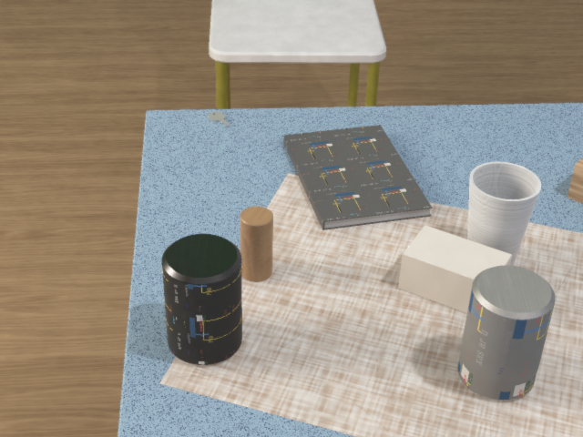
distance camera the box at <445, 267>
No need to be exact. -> approx. 0.97 m
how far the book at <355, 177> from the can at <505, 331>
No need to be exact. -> approx. 0.38 m
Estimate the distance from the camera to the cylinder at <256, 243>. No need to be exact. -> approx. 0.99 m
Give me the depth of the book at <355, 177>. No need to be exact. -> approx. 1.17 m
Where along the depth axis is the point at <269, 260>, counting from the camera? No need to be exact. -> approx. 1.01 m
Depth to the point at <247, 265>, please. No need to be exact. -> approx. 1.01 m
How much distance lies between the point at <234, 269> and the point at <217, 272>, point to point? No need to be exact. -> approx. 0.02 m
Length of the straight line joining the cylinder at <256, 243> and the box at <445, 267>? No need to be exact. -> approx. 0.20 m
